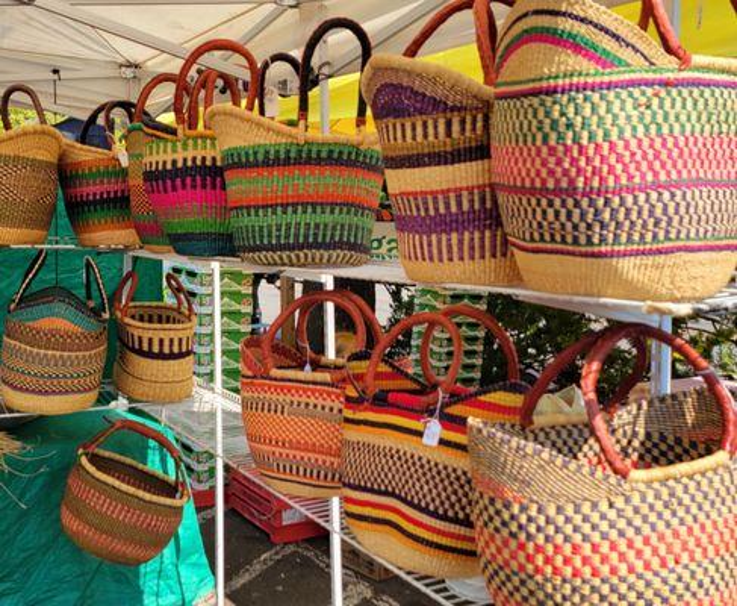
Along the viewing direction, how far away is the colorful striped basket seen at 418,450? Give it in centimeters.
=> Around 215.4 centimeters.
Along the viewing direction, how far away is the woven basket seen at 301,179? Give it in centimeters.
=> Around 242.0 centimeters.
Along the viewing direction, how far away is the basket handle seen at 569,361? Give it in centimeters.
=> Around 191.9 centimeters.
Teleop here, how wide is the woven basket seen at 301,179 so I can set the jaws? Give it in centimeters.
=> Around 29.4 centimeters.
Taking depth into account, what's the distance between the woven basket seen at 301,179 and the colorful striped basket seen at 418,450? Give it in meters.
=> Around 0.587 meters.
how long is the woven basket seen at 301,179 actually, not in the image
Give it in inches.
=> Around 17.0 inches.
